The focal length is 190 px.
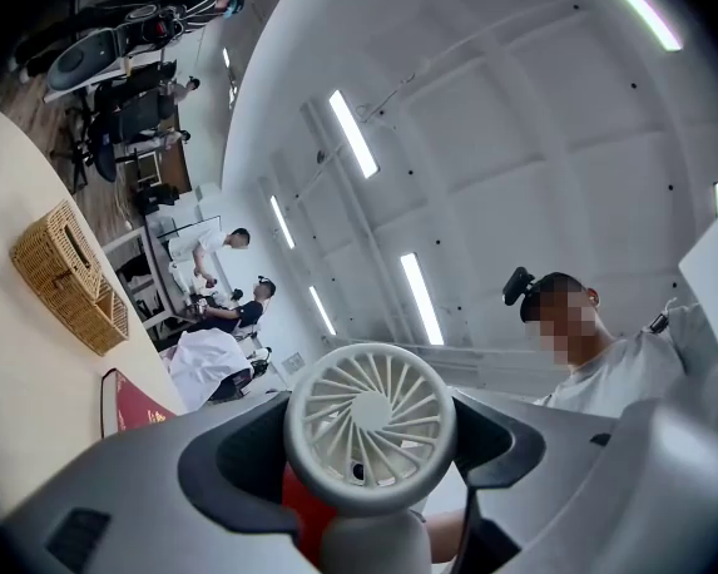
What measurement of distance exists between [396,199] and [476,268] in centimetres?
161.8

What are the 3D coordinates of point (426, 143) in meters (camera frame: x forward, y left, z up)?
(2.199, -0.909, 1.995)

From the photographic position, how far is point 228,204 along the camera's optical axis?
4151 millimetres

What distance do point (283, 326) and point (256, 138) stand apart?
4.49 metres

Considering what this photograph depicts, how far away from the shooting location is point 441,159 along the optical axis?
85.75 inches

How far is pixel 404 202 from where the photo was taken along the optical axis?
2798 mm

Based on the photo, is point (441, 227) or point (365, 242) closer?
point (441, 227)

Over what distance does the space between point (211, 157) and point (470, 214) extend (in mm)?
5484

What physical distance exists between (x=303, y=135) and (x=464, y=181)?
322.8 centimetres

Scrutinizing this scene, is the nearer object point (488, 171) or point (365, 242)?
point (488, 171)

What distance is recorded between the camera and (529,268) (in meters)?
1.92

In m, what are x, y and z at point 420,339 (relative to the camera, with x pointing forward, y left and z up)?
(3.511, -1.203, -1.017)

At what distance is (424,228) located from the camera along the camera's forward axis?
9.013 ft

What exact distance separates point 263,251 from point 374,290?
309.3cm

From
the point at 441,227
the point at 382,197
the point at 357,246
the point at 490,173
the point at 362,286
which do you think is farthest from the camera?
the point at 362,286

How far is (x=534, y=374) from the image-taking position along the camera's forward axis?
1957 mm

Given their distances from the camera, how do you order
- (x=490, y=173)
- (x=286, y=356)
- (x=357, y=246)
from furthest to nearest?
(x=286, y=356), (x=357, y=246), (x=490, y=173)

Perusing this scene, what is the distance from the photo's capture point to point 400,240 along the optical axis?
10.194 ft

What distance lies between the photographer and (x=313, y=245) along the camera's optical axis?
458.0 cm

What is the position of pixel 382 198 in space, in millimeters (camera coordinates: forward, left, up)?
(3014, -389, 1484)

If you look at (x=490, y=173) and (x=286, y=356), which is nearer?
(x=490, y=173)

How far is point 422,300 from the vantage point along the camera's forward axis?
2223 millimetres

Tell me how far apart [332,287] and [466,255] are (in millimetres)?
3192
